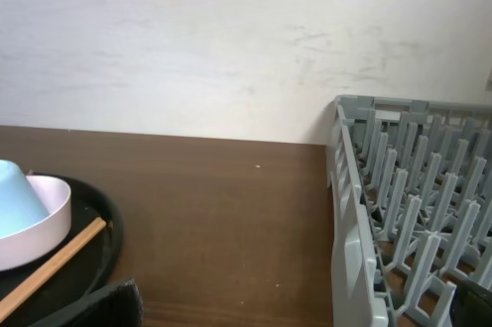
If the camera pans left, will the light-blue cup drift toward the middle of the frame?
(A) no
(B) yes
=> (B)
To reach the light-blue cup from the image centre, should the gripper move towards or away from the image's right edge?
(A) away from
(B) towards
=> (A)
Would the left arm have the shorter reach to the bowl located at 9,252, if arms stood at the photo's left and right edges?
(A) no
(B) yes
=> (B)
